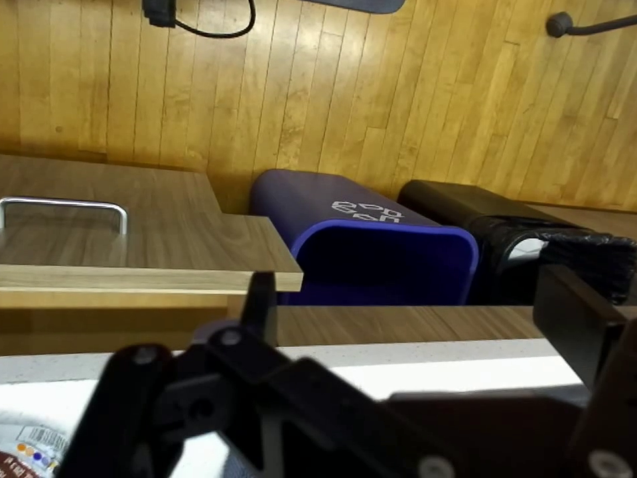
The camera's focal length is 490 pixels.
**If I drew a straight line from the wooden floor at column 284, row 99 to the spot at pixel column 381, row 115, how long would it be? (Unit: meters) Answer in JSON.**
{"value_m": 0.252}

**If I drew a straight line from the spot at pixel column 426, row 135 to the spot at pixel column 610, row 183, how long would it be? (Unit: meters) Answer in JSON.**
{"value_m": 0.667}

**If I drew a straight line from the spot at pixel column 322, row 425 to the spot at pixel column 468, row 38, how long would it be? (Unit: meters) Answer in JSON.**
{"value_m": 1.297}

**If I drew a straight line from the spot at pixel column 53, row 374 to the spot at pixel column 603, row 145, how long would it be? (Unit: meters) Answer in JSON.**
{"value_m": 1.551}

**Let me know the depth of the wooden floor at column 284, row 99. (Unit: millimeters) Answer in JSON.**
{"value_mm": 1152}

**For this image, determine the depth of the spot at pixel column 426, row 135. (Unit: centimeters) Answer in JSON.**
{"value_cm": 128.3}

